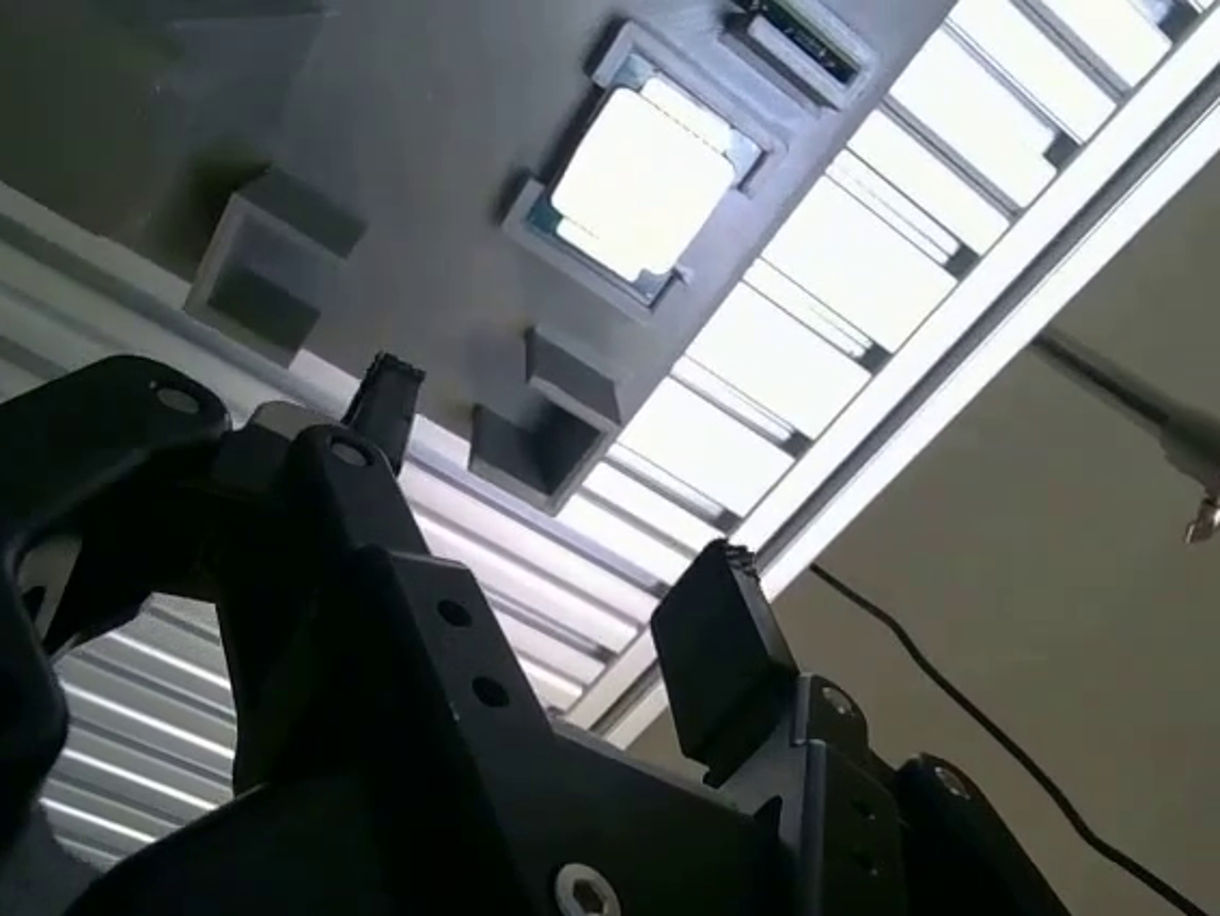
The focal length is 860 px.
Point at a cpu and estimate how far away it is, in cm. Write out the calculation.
Location: (643, 177)
Opposite edges: (584, 255), (697, 100)
Apparent size = √((697 - 584)² + (255 - 100)²) = 192 px
Actual size ≈ 5.2 cm
Distance from the camera = focal length × actual size / apparent size = 860 × 5.2 / 192 = 23.3 cm
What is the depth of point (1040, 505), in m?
1.26
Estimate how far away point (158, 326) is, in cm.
28.3
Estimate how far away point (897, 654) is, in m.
1.40
